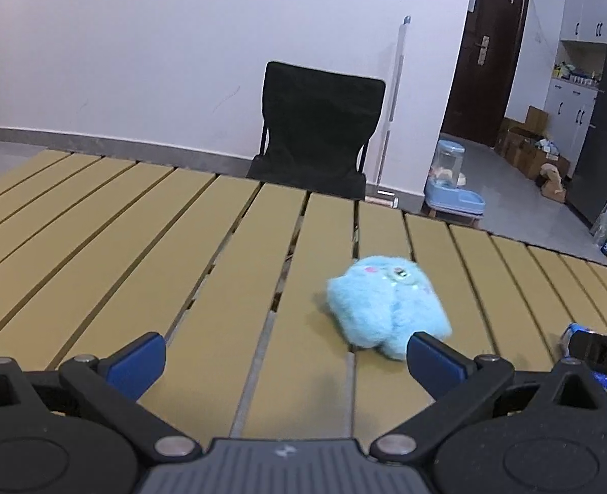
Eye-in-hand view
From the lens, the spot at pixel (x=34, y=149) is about 1746 millimetres away.
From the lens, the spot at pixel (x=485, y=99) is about 3429 millimetres away.
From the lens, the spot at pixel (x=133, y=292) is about 260 millimetres away.
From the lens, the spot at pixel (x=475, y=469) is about 50 millimetres away.
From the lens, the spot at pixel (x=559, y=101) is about 3000 millimetres away.
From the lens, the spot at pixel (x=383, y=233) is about 407 millimetres away.
